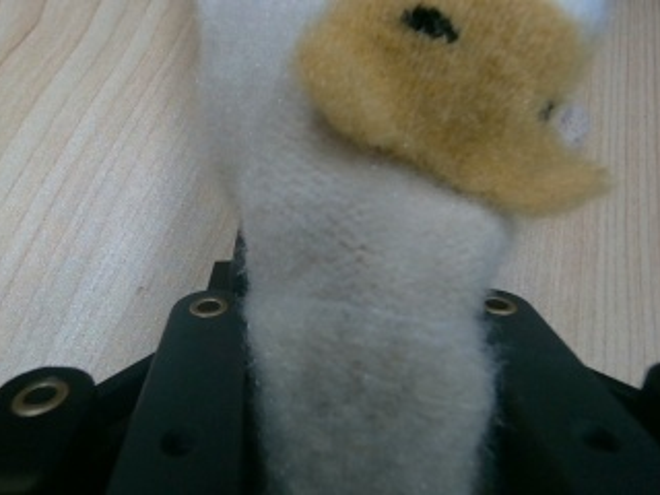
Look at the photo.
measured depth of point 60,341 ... 9.7 centimetres
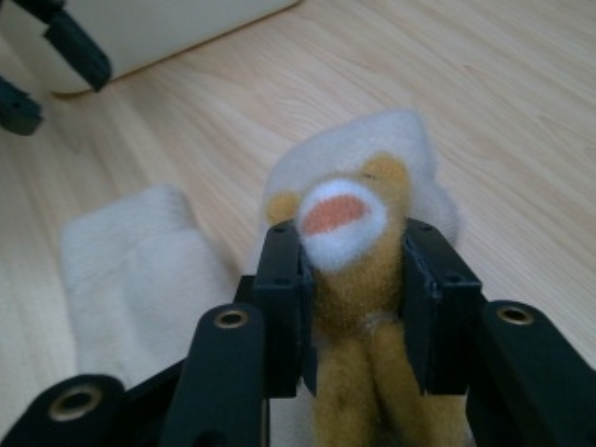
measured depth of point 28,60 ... 31.6 centimetres
